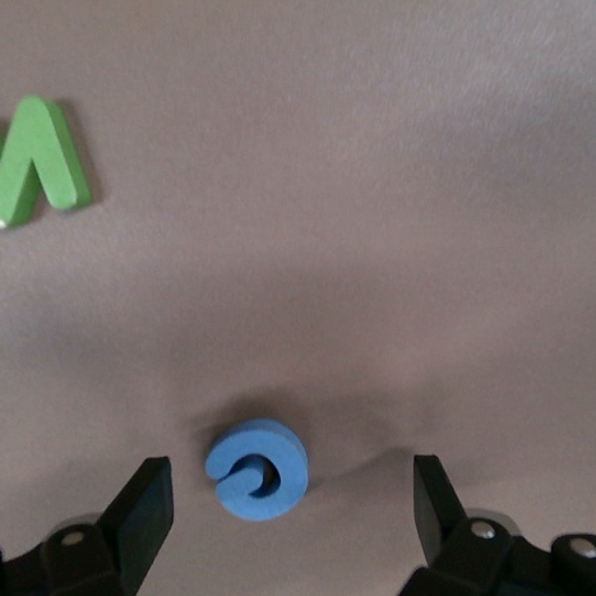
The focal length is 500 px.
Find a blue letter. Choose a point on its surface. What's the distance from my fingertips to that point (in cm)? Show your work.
Where the fingertips would meet: at (292, 471), depth ~ 16.4 cm
Blue letter: at (255, 469), depth ~ 15.2 cm
Forward = object depth - fingertip depth = 15.2 - 16.4 = -1.2 cm
Right of the fingertips ~ -1.0 cm
Down from the fingertips ~ -0.5 cm
Straight-line distance = sqrt(forward**2 + right**2 + down**2) = sqrt((-1.2)**2 + (-1.0)**2 + (-0.5)**2) = 1.6 cm
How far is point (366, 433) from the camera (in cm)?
15.9
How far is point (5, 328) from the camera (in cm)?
15.7
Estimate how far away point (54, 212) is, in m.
0.150
